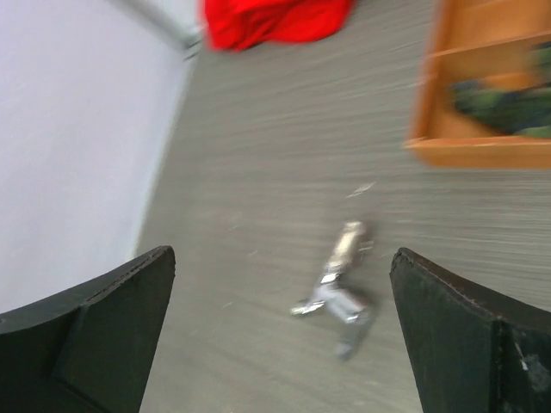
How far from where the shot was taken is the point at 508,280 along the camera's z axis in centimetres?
27.4

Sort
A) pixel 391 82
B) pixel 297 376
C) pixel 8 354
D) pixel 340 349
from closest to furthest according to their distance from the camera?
pixel 8 354 → pixel 340 349 → pixel 297 376 → pixel 391 82

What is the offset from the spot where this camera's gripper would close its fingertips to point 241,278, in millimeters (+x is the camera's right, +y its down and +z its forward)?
(-44, 70, 316)

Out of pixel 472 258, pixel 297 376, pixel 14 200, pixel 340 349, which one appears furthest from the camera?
pixel 14 200

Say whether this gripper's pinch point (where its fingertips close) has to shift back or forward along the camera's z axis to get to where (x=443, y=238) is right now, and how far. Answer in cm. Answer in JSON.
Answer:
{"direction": "forward", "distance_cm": 16.7}

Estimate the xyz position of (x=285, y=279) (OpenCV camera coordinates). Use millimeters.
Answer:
(12, 82, 418)

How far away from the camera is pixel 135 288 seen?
0.374 feet

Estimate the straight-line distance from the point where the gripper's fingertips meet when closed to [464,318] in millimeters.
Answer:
76

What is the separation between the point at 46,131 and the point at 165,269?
0.611 metres

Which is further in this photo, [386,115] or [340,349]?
[386,115]

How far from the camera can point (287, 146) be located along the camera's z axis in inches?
18.87

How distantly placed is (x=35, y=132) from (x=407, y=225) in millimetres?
601

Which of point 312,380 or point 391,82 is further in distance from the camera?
point 391,82

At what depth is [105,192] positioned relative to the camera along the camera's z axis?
704 millimetres

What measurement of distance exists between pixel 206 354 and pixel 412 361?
0.392 m

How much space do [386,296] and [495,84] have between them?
20.7cm

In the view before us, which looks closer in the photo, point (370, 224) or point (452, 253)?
point (452, 253)

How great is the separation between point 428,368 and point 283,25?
52.8 centimetres

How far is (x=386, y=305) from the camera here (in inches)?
13.02

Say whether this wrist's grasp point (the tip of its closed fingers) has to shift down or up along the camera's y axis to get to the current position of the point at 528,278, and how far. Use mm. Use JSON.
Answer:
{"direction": "down", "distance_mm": 33}

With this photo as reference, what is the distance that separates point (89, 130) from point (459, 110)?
0.612 meters

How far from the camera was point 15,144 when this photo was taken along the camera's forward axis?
1.962 feet

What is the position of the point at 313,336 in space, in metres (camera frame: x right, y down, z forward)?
(0.039, 0.131, 0.372)

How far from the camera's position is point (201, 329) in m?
0.485

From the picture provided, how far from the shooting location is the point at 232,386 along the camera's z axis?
16.64 inches

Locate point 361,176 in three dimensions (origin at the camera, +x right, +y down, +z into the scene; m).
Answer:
(0.091, -0.031, 0.391)

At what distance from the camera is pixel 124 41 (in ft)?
2.341
